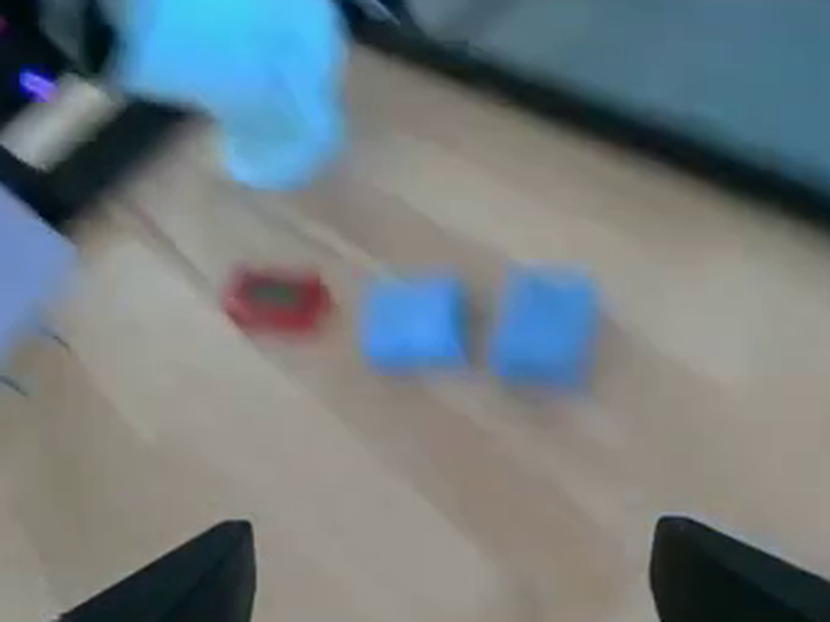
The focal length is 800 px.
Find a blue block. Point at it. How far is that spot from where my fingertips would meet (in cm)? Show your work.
Where the fingertips would meet: at (465, 554), depth ≈ 10.9 cm
Blue block: at (550, 313), depth ≈ 41.6 cm
Forward = object depth - fingertip depth = 41.6 - 10.9 = 30.7 cm
Right of the fingertips ≈ 7.5 cm
Down from the fingertips ≈ -7.4 cm
Distance = √(forward² + right² + down²) = √(30.7² + 7.5² + (-7.4)²) = 32.5 cm
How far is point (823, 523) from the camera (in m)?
0.343
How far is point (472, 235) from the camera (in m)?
0.499
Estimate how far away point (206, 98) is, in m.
0.515
